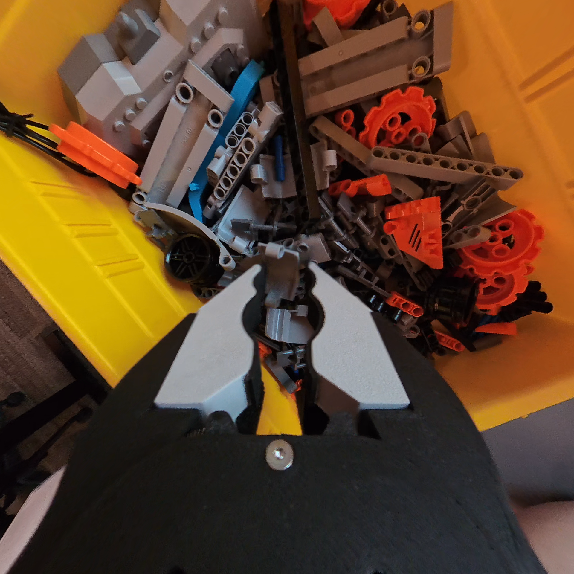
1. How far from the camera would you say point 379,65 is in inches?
The depth is 4.6 inches.
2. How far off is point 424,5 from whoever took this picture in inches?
The depth is 4.4 inches.
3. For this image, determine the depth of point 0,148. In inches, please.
Depth: 4.3 inches.
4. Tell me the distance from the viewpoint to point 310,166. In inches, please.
I'd estimate 5.0 inches.
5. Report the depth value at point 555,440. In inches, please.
About 7.4 inches.
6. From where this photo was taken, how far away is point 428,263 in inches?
Maybe 5.3 inches.
